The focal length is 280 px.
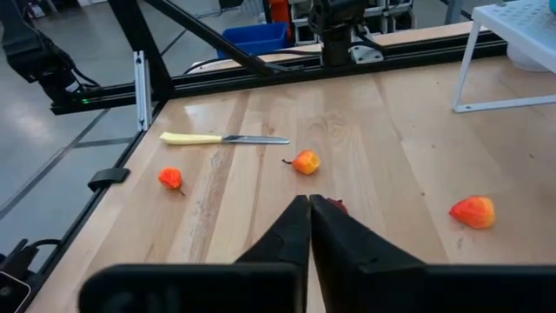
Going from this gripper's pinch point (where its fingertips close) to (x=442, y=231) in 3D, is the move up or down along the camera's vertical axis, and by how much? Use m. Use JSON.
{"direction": "down", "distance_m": 0.053}

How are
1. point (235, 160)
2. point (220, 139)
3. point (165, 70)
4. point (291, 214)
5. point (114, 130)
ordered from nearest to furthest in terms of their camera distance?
point (291, 214) < point (235, 160) < point (220, 139) < point (165, 70) < point (114, 130)

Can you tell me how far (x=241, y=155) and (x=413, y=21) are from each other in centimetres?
206.0

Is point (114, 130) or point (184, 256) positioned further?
point (114, 130)

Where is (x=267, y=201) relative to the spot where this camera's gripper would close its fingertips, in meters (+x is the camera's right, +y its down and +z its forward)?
(-0.025, 0.033, 0.228)

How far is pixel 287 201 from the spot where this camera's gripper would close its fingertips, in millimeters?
225

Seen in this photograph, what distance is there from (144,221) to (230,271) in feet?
1.18

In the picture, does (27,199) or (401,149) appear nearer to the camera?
(401,149)

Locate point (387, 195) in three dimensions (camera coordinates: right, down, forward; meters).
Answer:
(0.121, 0.041, 0.313)

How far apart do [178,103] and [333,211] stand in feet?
1.82

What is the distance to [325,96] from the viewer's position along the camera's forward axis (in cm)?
49.3

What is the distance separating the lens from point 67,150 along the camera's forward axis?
211.7 cm

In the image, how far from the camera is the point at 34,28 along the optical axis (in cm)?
55.9

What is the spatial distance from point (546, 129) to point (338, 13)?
0.34 m

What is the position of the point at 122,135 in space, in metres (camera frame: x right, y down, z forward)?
(-1.216, -0.179, 2.154)

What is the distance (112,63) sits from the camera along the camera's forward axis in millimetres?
2969

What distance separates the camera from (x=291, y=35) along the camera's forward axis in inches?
85.35

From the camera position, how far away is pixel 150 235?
13.00 inches

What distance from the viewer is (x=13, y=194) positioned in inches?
71.32

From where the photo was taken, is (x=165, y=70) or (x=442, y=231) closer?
(x=442, y=231)

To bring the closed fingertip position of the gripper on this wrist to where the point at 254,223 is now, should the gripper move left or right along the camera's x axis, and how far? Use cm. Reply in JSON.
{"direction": "left", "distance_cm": 3.9}

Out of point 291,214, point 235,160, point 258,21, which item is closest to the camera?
point 291,214

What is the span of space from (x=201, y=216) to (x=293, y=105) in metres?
0.25

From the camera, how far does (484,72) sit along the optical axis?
46.6cm

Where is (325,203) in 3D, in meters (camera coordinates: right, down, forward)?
(0.016, 0.016, 0.096)

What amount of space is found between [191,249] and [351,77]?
40.9 cm

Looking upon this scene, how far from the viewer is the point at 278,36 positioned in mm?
2160
